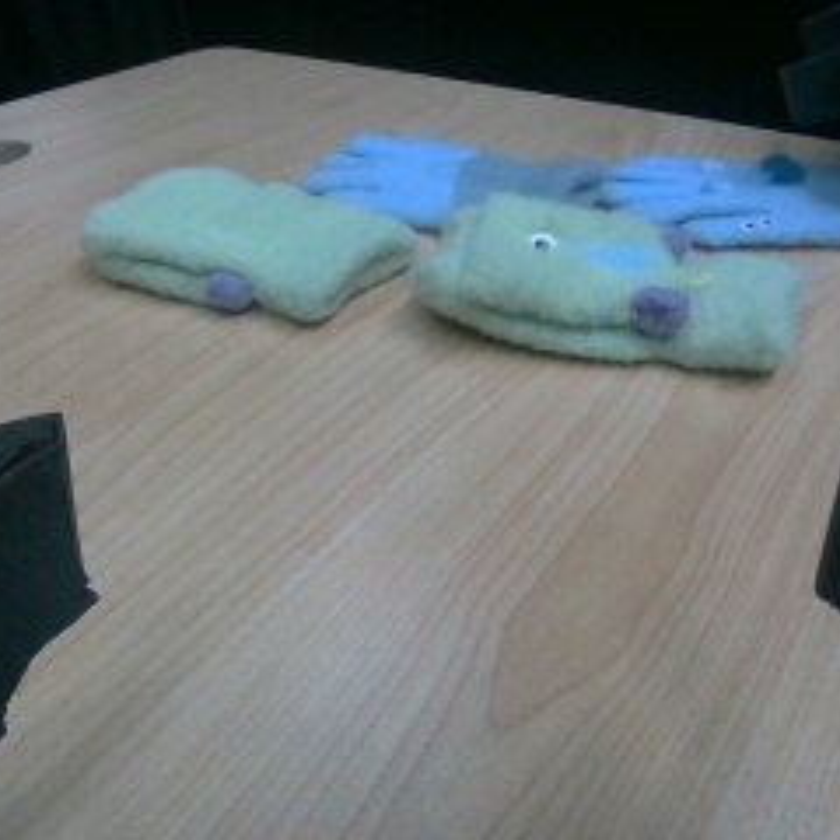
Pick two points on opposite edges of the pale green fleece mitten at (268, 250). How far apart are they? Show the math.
Physical size ≈ 10.8 cm
Edge pixels: (96, 210), (386, 278)
Size in pixels = √((386 - 96)² + (278 - 210)²) = 298 px
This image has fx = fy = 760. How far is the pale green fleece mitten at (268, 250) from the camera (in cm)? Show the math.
Distance from the camera = focal length × physical size / size in pixels = 760 × 10.8 / 298 = 27.5 cm
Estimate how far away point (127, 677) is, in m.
0.148
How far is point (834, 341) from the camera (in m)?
0.234
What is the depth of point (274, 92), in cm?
48.2
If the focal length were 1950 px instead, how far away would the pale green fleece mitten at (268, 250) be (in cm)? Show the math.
Distance from the camera = focal length × physical size / size in pixels = 1950 × 10.8 / 298 = 70.7 cm
